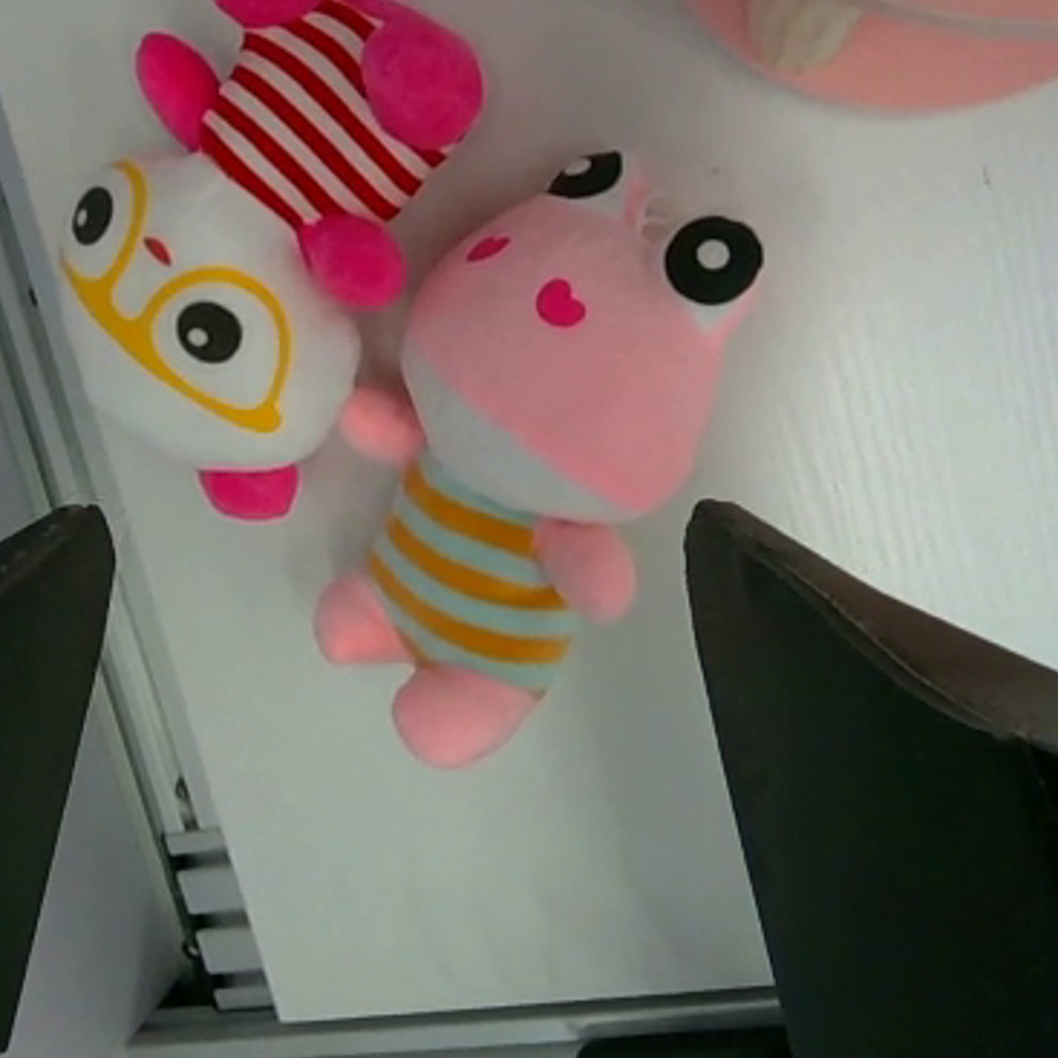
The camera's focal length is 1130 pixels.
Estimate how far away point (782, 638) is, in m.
0.109
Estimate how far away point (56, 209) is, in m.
0.470
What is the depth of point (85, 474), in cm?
50.7
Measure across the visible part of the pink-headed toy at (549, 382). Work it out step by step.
Physical span ~ 17.6 cm
Edges: (411, 660), (647, 189)
Span in the image = sqrt((647 - 411)**2 + (660 - 189)**2) = 527 px
